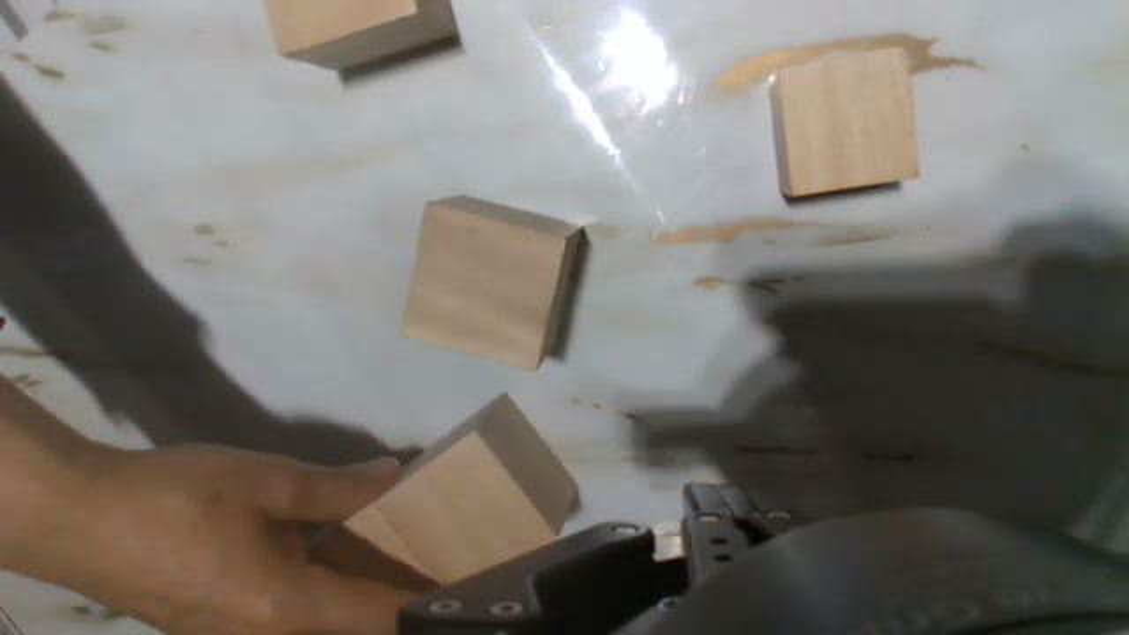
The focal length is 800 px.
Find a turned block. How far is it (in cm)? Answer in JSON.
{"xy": [339, 34], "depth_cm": 31.6}
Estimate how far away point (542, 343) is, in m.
0.33
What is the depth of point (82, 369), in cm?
42.5
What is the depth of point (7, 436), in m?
0.25
